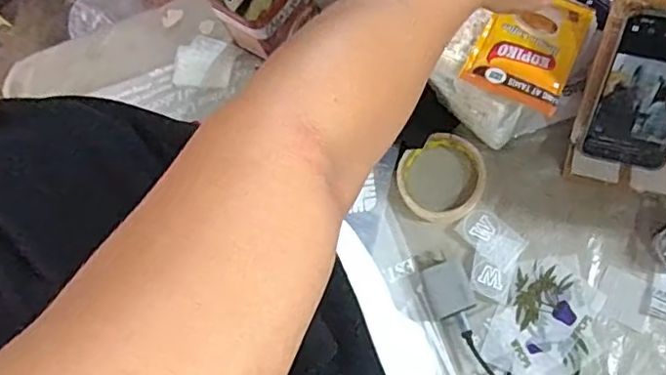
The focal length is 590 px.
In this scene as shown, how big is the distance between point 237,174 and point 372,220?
38.9 centimetres

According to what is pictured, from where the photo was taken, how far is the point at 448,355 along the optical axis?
57.2 cm

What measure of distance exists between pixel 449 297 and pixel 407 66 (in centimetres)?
29.3

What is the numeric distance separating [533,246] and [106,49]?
560mm

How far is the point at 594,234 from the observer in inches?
22.46

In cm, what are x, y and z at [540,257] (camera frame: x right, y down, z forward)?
(21.3, 7.2, 57.9)

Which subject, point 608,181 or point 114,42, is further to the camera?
point 114,42

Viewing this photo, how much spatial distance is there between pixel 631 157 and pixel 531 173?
4.33 inches

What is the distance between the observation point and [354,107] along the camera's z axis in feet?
0.962

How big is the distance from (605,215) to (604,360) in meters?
0.144

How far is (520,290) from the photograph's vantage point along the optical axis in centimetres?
57.1

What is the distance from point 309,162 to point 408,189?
36.6 centimetres

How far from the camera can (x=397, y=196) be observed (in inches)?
24.60

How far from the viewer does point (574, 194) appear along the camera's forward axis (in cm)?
59.1

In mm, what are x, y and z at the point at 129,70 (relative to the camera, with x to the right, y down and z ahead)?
(-233, -140, 744)

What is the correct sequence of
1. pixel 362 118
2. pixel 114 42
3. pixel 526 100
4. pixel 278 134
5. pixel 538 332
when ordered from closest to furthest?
pixel 278 134 → pixel 362 118 → pixel 526 100 → pixel 538 332 → pixel 114 42

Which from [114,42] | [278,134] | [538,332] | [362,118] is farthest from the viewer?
[114,42]

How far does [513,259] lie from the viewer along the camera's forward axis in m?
0.583

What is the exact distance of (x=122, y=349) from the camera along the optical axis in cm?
19.4

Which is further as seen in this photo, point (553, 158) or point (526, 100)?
point (553, 158)

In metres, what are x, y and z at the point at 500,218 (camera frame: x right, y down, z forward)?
(0.176, 0.033, 0.597)

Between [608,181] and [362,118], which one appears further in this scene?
[608,181]

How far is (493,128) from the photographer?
0.547 metres
